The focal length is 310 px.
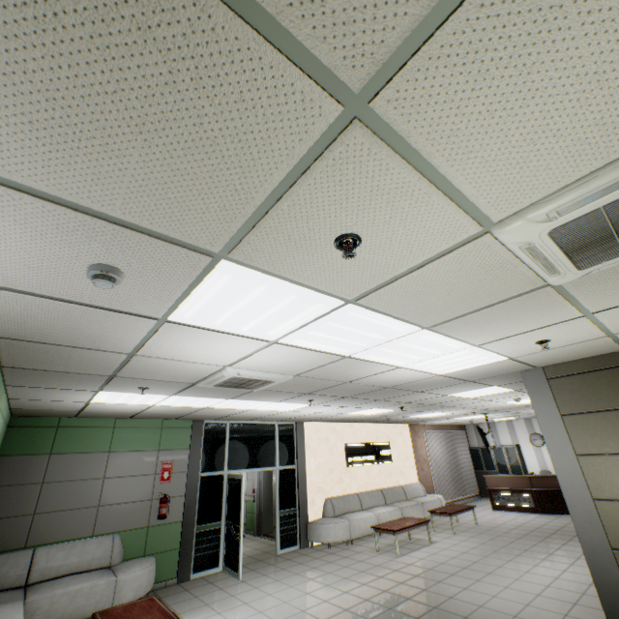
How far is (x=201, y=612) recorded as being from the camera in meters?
5.22

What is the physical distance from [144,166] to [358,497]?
447 inches

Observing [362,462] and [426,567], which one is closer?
[426,567]

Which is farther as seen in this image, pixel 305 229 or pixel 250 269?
pixel 250 269

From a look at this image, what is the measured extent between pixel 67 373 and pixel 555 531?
39.9ft

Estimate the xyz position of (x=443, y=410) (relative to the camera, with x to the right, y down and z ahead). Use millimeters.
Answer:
(4031, 3041, 9312)

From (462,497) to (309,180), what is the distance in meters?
16.9

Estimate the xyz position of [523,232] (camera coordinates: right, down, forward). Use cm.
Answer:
(106, -38, 154)

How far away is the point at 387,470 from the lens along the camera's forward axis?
11.6 metres

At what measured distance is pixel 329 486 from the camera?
9.78 meters

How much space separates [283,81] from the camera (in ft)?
2.97

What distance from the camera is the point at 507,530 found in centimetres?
902

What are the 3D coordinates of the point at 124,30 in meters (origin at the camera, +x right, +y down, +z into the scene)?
(-0.47, -0.70, 0.78)

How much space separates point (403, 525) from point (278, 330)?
8.01 meters

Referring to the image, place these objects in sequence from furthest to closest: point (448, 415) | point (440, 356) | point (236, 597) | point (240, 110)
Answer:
1. point (448, 415)
2. point (236, 597)
3. point (440, 356)
4. point (240, 110)

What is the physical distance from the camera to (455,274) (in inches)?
77.7

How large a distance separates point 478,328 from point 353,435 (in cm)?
939

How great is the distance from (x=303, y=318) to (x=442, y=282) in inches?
41.5

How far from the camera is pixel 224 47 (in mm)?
823

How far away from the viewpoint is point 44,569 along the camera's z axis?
5.29 m

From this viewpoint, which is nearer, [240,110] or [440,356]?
[240,110]

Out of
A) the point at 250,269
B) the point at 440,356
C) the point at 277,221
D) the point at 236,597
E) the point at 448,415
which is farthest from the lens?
the point at 448,415

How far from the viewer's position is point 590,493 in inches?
152
